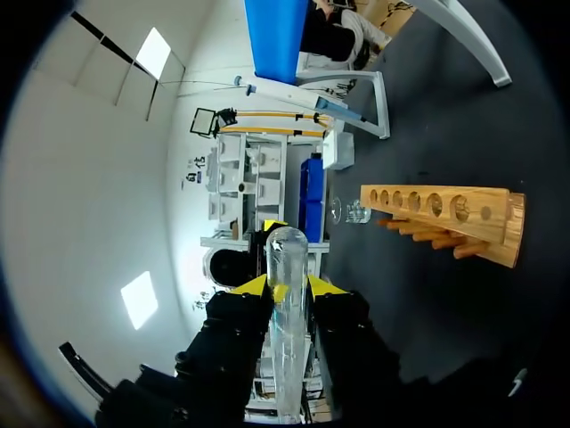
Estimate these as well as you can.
<question>How distant is point (204, 99) from point (417, 282)? (Unit: feet) Roughly is fine.</question>
<answer>10</answer>
<question>Given point (159, 196) and point (245, 183), return the one farther from the camera.</question>
<answer>point (159, 196)</answer>
<question>What's the camera's distance to point (350, 190)? (Unit: feet) Roughly is fine.</question>
<answer>2</answer>
<question>Q: distance between point (245, 183) and point (159, 196)? (Unit: feet) Roughly is fine.</question>
<answer>5</answer>
